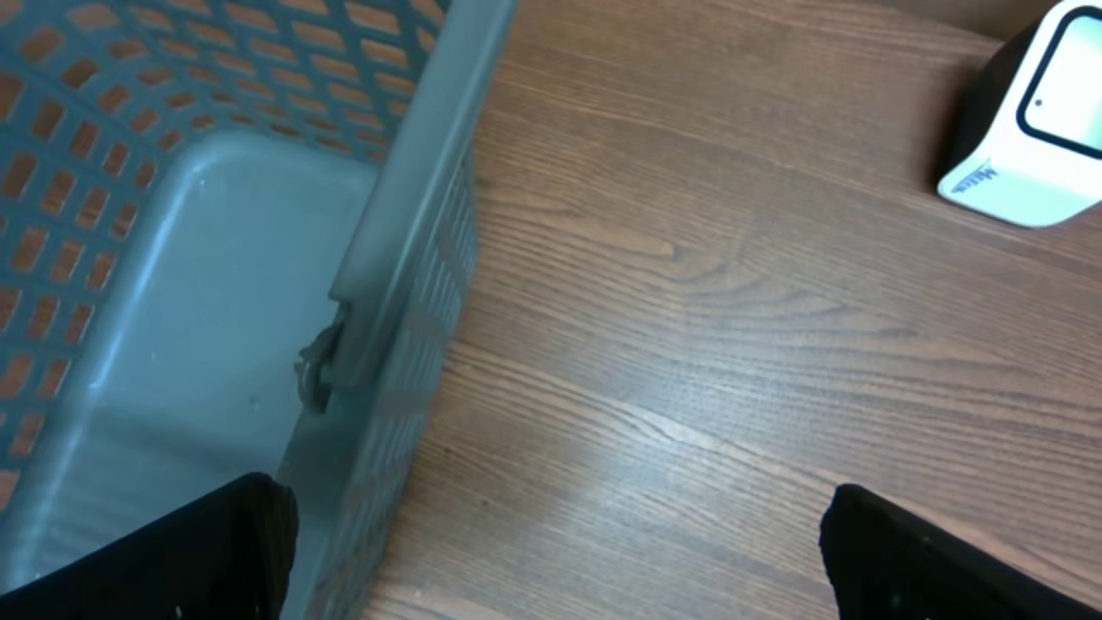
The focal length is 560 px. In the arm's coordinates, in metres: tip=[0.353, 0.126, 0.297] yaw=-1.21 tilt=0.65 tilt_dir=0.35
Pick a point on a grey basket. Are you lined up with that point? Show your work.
Grey basket: pixel (212, 119)
Going straight down, the gripper lands at: (546, 445)
Gap right in the picture ≈ -0.234 m
Gap up in the picture ≈ 0.220 m
Picture right, in the arm's axes = (cos(yaw), sin(yaw)) = (cos(-1.21), sin(-1.21)) = (0.353, -0.936)
Picture up, in the arm's axes = (-sin(yaw), cos(yaw)) = (0.936, 0.353)
Move = gap right × picture right + gap up × picture up = -0.234 × (0.353, -0.936) + 0.220 × (0.936, 0.353) = (0.123, 0.297) m
Target = tip + move = (0.353, 0.126) + (0.123, 0.297) = (0.476, 0.423) m
Distance to move = √(0.123² + 0.297²) = 0.321 m
Lined up (within 0.02 m)? 0.321 ≥ 0.02, so no
